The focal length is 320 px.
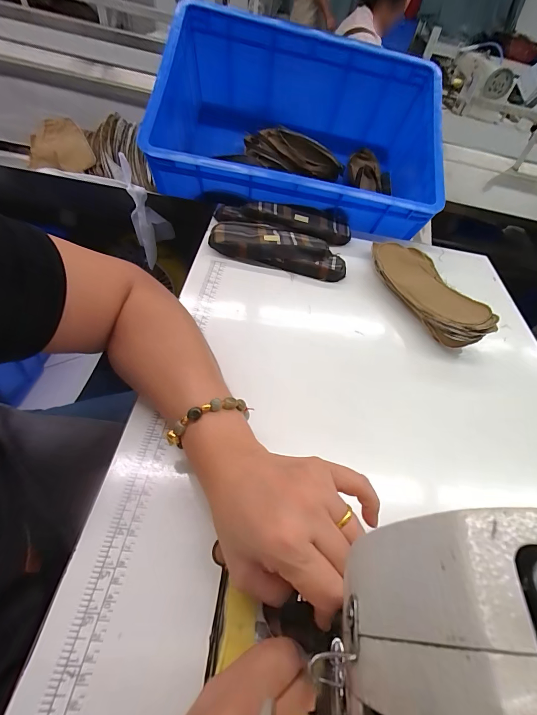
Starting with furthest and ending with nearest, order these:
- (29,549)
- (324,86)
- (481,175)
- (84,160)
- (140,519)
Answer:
(481,175), (324,86), (84,160), (29,549), (140,519)

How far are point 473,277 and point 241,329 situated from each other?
43.1 cm

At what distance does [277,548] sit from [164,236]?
63.1 cm

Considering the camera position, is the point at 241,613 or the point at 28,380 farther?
the point at 28,380

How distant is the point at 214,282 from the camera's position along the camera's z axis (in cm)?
45.3

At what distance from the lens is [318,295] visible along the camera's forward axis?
1.520 feet

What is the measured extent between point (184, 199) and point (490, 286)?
22.57 inches

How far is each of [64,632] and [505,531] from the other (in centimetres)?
27.7

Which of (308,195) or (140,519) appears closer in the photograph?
(140,519)

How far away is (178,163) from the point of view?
1.696ft

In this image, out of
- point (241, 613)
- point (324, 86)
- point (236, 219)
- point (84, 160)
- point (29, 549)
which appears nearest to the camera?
point (241, 613)

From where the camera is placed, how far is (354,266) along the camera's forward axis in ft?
1.699

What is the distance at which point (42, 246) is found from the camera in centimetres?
25.6

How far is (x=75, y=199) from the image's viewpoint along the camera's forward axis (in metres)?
0.599

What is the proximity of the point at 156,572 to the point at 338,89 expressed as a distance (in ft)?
2.969

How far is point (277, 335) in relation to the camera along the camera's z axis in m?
0.462

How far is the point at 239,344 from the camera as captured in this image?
465 millimetres

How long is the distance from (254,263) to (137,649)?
430mm

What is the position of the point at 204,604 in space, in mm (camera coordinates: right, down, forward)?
(-45, 179, 244)

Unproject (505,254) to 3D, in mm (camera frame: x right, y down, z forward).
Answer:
(1170, -514, 1470)

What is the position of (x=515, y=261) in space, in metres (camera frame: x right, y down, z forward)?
(1.219, -0.475, 1.464)

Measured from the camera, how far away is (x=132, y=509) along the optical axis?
0.901 feet

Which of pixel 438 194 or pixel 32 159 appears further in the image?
pixel 32 159
